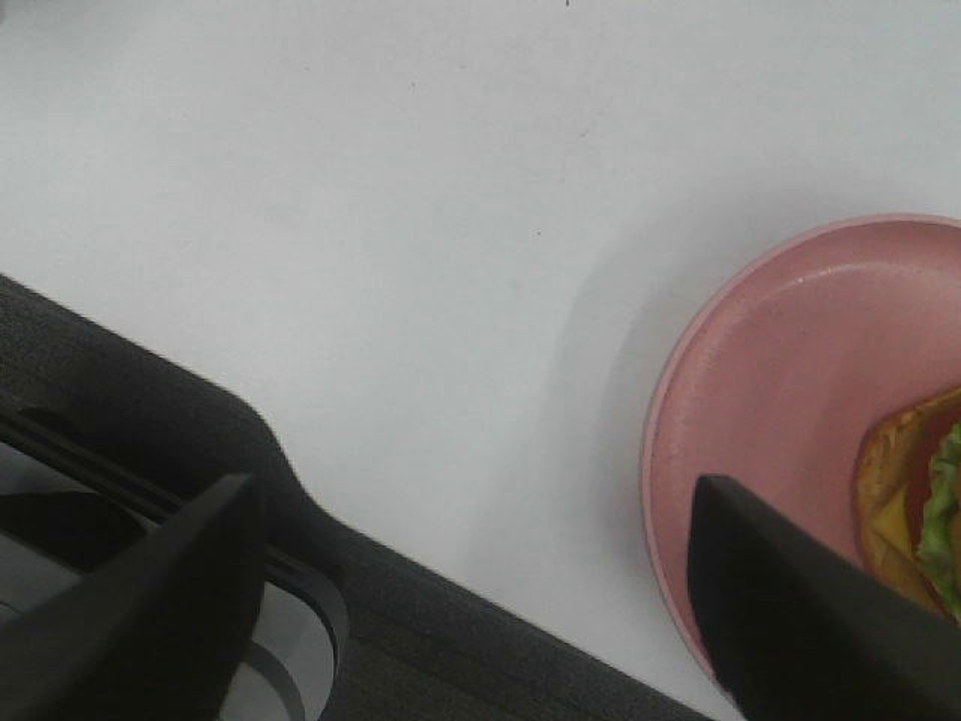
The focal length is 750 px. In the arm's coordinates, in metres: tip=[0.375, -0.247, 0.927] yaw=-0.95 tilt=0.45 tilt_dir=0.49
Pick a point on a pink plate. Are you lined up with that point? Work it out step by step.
Pink plate: pixel (750, 376)
Going straight down, the gripper lands at: (441, 447)
Offset right in the image ≈ 0.123 m
Offset up in the image ≈ 0.029 m
Image right, in the arm's axes = (cos(yaw), sin(yaw)) = (cos(-0.95), sin(-0.95)) = (0.582, -0.813)
Image up, in the arm's axes = (-sin(yaw), cos(yaw)) = (0.813, 0.582)
Move = offset right * image right + offset up * image up = 0.123 * (0.582, -0.813) + 0.029 * (0.813, 0.582) = (0.095, -0.083) m
New position = tip + move = (0.375, -0.247) + (0.095, -0.083) = (0.470, -0.330) m
Distance to move = sqrt(0.095^2 + (-0.083)^2) = 0.126 m
Lined up (within 0.02 m)? 0.126 >= 0.02, so no
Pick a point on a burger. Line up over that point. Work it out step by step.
Burger: pixel (912, 506)
Going straight down, the gripper lands at: (441, 447)
Offset right in the image ≈ 0.158 m
Offset up in the image ≈ -0.016 m
Image right, in the arm's axes = (cos(yaw), sin(yaw)) = (cos(-0.95), sin(-0.95)) = (0.582, -0.813)
Image up, in the arm's axes = (-sin(yaw), cos(yaw)) = (0.813, 0.582)
Move = offset right * image right + offset up * image up = 0.158 * (0.582, -0.813) + (-0.016) * (0.813, 0.582) = (0.079, -0.138) m
New position = tip + move = (0.375, -0.247) + (0.079, -0.138) = (0.454, -0.385) m
Distance to move = sqrt(0.079^2 + (-0.138)^2) = 0.159 m
Lined up before moving (within 0.02 m)? 0.159 >= 0.02, so no
